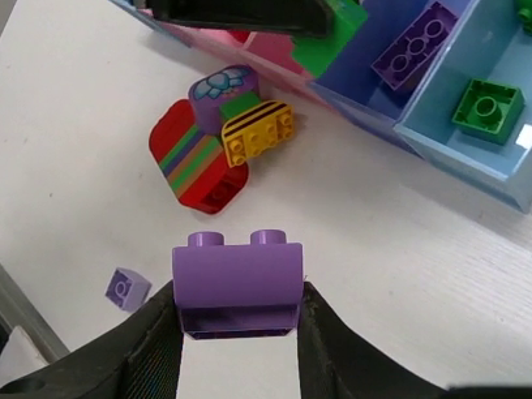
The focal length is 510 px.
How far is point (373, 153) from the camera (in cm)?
39.4
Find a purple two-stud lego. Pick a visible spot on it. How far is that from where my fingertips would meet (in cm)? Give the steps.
Where the fingertips would meet: at (242, 294), depth ≈ 14.9 cm
Purple two-stud lego: at (128, 288), depth ≈ 48.9 cm
Forward = object depth - fingertip depth = 48.9 - 14.9 = 34.0 cm
Right of the fingertips ≈ -12.3 cm
Down from the fingertips ≈ 3.3 cm
Distance = sqrt(forward^2 + right^2 + down^2) = sqrt(34.0^2 + (-12.3)^2 + 3.3^2) = 36.3 cm
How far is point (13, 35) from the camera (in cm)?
77.3
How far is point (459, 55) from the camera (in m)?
0.309
